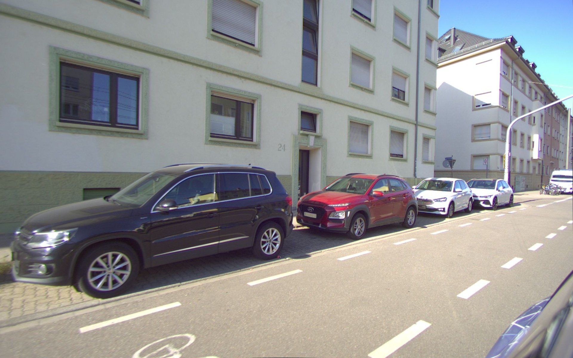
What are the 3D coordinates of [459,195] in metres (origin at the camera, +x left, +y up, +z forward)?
(-6.90, -0.75, 11.56)

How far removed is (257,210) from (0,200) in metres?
5.41

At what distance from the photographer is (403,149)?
17065 millimetres

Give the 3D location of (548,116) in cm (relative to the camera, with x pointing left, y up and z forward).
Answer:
(-3979, 845, 4426)

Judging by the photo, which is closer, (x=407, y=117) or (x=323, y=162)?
(x=323, y=162)

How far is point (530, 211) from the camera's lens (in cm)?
1276

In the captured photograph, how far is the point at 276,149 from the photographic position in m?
10.8

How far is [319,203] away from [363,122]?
847 centimetres

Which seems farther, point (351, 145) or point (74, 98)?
point (351, 145)

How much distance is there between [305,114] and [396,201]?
18.0ft

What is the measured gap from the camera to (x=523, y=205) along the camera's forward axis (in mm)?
15222

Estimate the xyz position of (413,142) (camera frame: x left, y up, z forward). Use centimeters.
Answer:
(-766, 186, 1739)

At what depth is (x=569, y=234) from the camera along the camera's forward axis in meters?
7.79

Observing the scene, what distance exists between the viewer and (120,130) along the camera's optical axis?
7.45m

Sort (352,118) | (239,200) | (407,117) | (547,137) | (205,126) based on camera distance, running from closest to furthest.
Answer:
1. (239,200)
2. (205,126)
3. (352,118)
4. (407,117)
5. (547,137)

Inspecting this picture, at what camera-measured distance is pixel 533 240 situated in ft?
23.5

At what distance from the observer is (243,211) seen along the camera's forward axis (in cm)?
495

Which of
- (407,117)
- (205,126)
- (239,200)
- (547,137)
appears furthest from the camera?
(547,137)

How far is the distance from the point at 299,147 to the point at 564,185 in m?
31.2

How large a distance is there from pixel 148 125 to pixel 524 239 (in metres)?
9.96

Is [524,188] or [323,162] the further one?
[524,188]

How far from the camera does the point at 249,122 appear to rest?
10.7m

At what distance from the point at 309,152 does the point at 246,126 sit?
319cm
